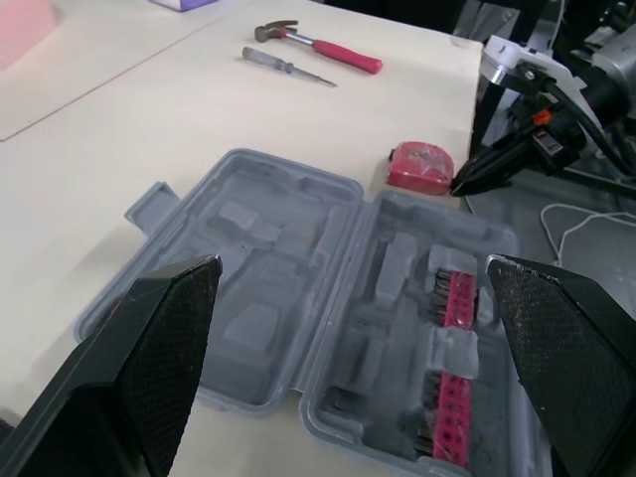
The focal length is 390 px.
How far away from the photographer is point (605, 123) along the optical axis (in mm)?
303

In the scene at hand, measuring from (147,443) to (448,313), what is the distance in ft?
0.707

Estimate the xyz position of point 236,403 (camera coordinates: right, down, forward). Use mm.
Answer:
(-38, 83, 188)

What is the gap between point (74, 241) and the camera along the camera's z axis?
0.261 meters

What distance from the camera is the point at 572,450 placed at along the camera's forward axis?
68 mm

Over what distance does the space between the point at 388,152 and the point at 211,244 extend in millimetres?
208

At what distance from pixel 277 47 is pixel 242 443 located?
494mm

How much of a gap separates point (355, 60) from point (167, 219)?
0.364 meters

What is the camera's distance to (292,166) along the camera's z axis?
323 millimetres

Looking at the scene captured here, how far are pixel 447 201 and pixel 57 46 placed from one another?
18.88 inches

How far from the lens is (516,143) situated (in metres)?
0.313

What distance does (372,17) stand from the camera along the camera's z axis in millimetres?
674

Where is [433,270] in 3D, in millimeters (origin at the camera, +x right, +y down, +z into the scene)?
(84, 26, 272)

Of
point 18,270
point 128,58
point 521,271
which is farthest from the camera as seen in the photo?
point 128,58

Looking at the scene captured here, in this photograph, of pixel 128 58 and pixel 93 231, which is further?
pixel 128 58

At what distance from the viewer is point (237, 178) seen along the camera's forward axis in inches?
12.72

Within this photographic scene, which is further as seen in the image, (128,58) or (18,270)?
(128,58)

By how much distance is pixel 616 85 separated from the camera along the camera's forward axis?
0.295 m

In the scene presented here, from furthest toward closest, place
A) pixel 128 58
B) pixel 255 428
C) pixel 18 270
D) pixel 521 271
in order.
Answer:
pixel 128 58 → pixel 18 270 → pixel 255 428 → pixel 521 271

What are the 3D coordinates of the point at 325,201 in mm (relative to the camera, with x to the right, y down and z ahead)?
(9, -26, 315)

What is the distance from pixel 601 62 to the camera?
304mm

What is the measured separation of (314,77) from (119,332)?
1.527 feet

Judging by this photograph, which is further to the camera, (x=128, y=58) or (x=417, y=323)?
(x=128, y=58)
